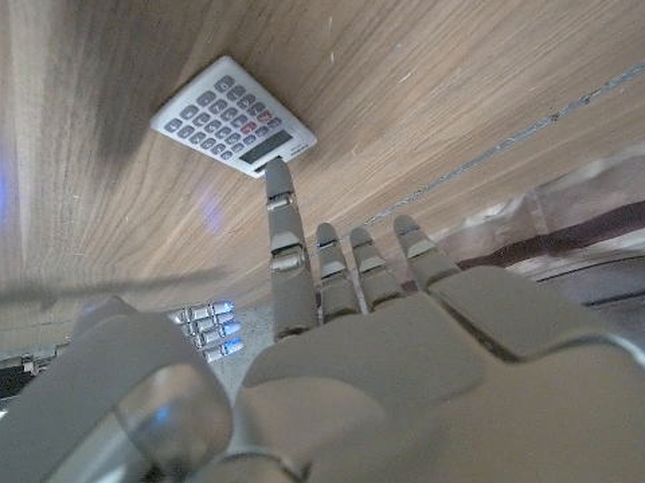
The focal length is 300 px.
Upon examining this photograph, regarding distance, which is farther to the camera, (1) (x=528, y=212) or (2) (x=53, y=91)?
(1) (x=528, y=212)

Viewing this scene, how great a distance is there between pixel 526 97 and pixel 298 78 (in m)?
0.187

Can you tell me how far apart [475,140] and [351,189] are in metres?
0.120

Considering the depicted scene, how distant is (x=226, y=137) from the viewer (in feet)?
0.570

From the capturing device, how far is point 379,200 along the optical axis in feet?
1.185

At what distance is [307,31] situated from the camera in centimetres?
13.5

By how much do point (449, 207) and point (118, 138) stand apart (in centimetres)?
43.8

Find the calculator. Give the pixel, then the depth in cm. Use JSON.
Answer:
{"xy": [237, 116], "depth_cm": 16.0}

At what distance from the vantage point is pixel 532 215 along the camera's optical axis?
19.89 inches

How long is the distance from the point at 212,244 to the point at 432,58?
0.276m

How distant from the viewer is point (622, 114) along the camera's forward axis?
319mm

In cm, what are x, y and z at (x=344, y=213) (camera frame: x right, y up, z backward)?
(2.7, 3.1, -37.3)

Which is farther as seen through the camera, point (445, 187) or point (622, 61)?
point (445, 187)

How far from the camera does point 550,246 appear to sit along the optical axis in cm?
47.8

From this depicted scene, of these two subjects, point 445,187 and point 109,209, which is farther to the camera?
point 445,187

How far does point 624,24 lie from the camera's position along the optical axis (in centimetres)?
19.0

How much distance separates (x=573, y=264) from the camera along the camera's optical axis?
45.5 centimetres

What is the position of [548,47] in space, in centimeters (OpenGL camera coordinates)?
(13.8, 10.9, -19.0)
